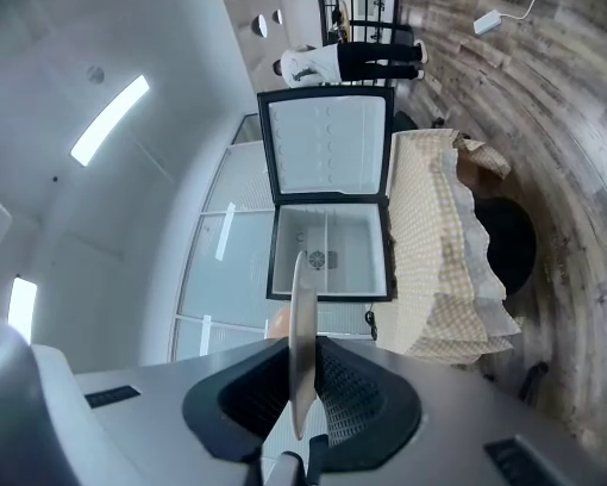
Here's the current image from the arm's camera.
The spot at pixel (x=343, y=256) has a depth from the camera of 87.5 cm.
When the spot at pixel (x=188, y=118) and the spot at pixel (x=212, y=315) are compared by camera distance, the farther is the spot at pixel (x=188, y=118).
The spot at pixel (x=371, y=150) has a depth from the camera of 58.1 cm.
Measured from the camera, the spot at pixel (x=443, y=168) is 37.7 cm away.
